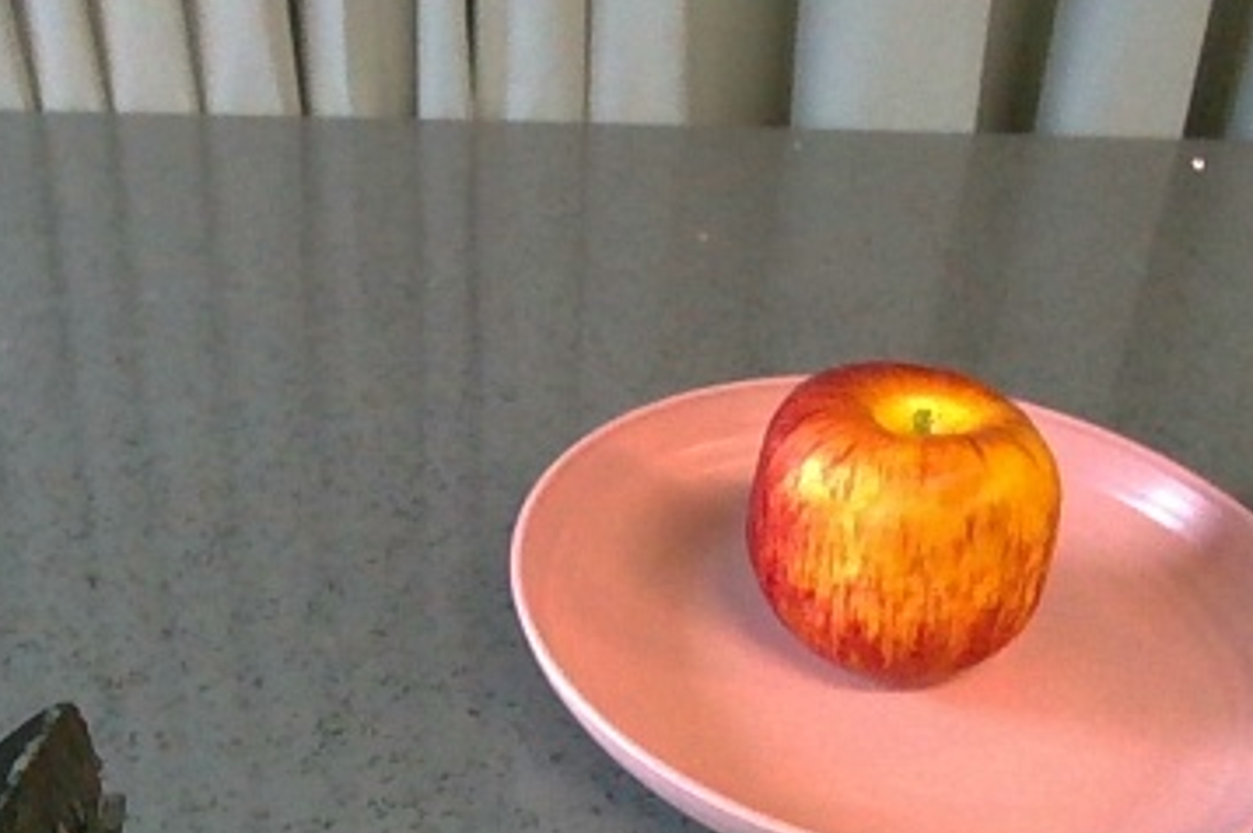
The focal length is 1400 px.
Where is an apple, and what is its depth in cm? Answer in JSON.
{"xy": [897, 519], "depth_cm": 30.1}
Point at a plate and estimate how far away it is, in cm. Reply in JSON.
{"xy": [1062, 775], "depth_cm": 30.9}
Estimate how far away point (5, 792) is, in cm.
8.5
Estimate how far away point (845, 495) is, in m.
0.306
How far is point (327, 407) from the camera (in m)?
0.462
